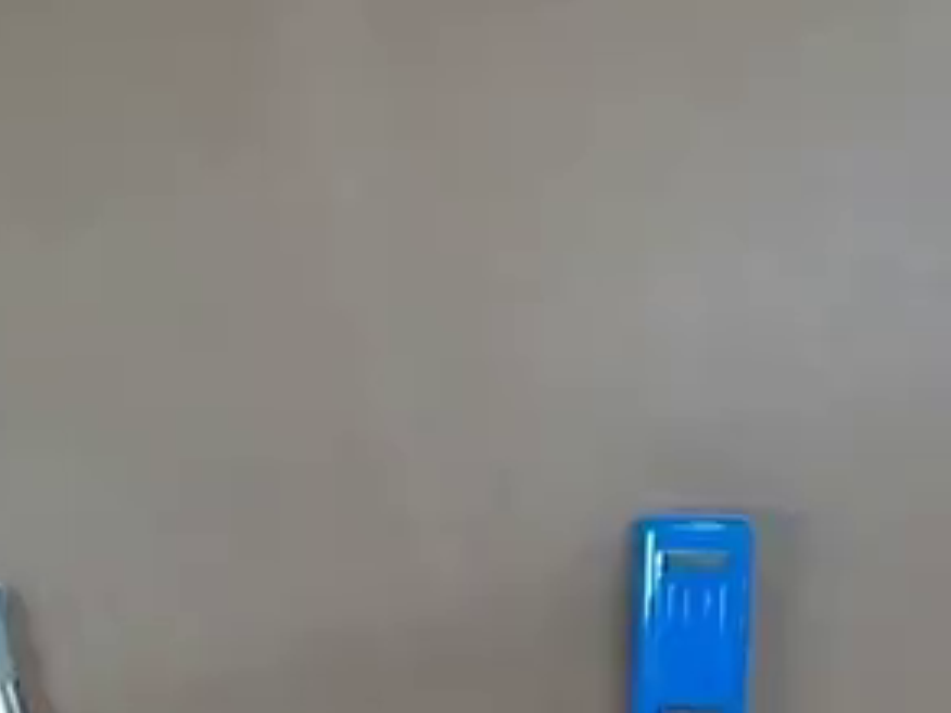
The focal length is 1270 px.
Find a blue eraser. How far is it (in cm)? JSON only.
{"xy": [692, 561], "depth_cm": 57.8}
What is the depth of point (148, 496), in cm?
61.3
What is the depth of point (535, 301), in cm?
60.3
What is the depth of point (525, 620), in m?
0.614
